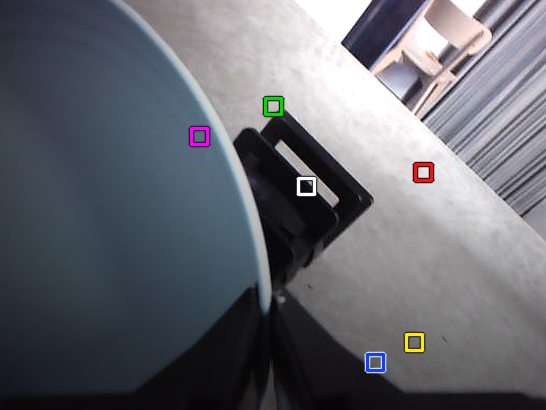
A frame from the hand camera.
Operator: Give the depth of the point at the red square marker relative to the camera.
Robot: About 30.8 inches
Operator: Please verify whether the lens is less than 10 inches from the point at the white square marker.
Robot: No
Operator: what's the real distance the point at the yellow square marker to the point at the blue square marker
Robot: About 2.7 inches
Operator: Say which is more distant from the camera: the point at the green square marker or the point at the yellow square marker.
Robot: The point at the green square marker
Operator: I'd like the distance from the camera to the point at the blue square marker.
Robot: About 16.1 inches
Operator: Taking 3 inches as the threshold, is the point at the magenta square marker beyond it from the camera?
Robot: Yes
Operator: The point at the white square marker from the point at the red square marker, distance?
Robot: About 17.4 inches
